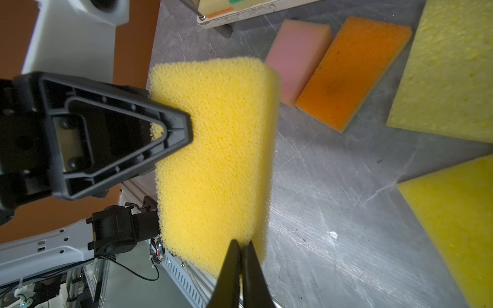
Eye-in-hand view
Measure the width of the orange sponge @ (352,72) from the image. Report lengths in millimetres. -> About 70 mm.
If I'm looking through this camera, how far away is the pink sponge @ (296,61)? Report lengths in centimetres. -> About 23.5 cm.
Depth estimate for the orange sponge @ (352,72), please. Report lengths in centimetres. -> About 20.1 cm.
